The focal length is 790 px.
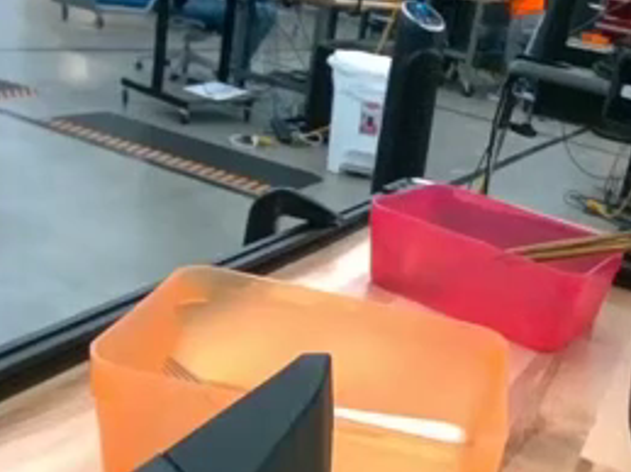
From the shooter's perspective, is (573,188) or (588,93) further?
(573,188)

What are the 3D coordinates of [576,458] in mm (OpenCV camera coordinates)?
(150, 129, 437)

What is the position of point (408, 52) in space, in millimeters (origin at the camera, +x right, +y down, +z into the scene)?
(241, -468, 2008)

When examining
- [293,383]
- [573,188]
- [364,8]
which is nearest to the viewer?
[293,383]

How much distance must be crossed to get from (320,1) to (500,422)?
15.294ft

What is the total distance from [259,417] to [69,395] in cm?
37.8

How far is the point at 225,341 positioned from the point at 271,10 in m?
4.831

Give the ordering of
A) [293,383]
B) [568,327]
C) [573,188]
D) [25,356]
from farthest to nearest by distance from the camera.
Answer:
1. [573,188]
2. [568,327]
3. [25,356]
4. [293,383]

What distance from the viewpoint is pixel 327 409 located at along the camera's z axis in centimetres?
9.5

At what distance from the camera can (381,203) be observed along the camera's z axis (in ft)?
2.139

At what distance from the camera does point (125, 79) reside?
16.685 ft

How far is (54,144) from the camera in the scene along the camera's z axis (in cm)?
386.4

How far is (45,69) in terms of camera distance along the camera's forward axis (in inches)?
208.71

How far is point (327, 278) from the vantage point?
64.3 centimetres

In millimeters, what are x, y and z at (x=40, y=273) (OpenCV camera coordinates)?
(-852, 120, 2598)

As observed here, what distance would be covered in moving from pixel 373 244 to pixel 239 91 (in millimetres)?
4368

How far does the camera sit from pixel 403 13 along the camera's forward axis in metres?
2.025

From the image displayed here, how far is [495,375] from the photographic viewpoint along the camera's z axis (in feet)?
1.351

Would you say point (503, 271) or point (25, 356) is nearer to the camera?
point (25, 356)

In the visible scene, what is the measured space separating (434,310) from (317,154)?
12.386ft

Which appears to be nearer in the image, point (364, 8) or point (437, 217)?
point (437, 217)

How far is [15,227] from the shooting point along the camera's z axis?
2920 millimetres

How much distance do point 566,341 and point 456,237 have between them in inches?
4.49
